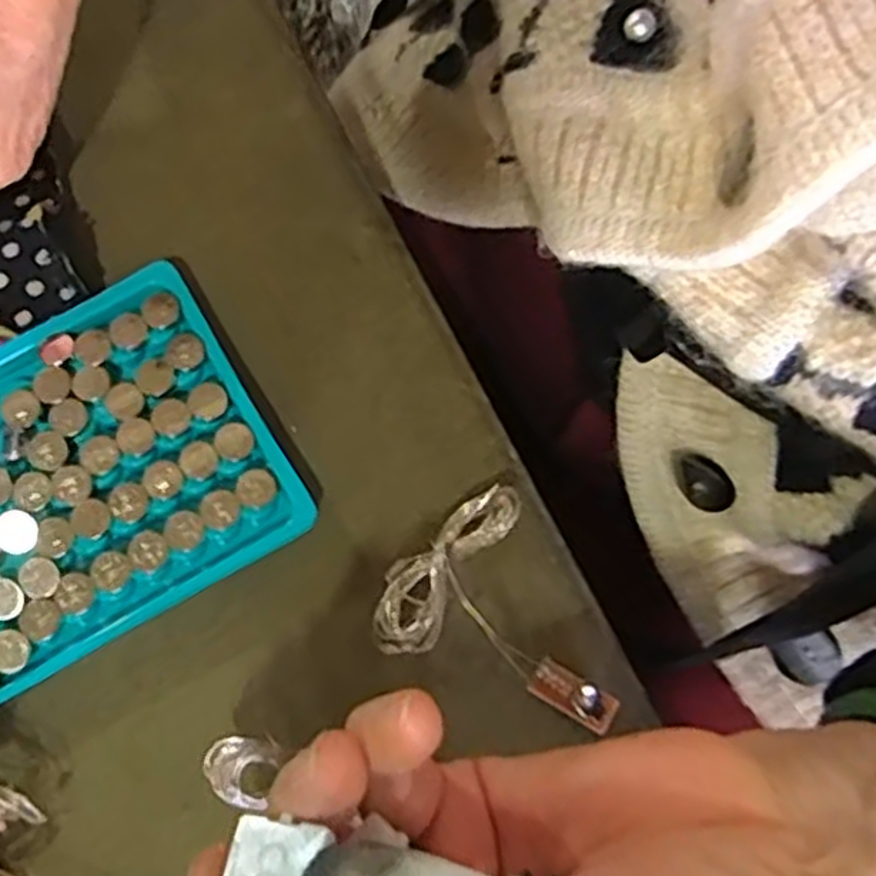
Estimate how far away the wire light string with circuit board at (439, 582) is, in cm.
24.5
